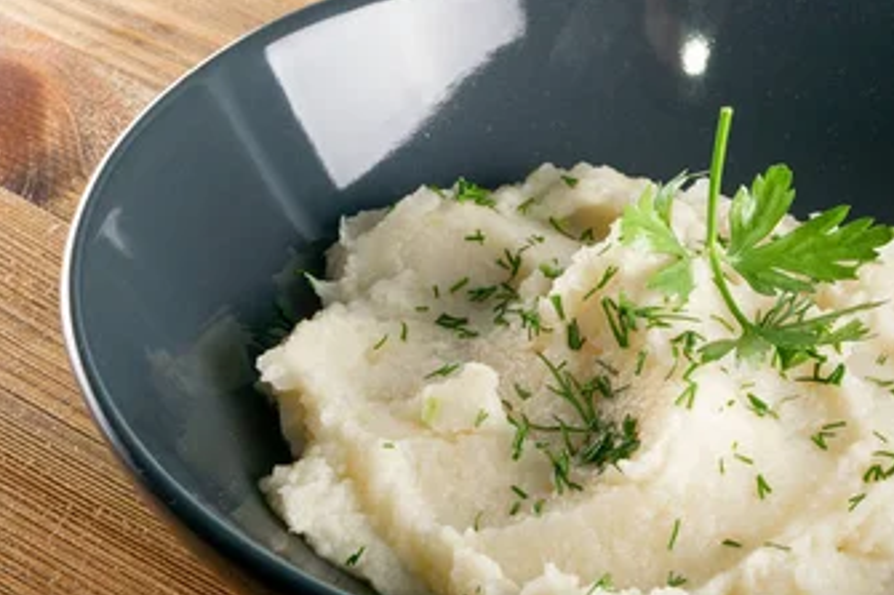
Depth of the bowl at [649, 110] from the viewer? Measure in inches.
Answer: Looks like 21.8 inches.
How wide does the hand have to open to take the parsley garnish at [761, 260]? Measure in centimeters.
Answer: About 4.6 centimeters across.
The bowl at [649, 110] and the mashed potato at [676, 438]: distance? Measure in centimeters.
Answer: Straight line: 11.5 centimeters.
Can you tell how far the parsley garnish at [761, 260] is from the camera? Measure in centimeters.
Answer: Depth: 49.0 centimeters.
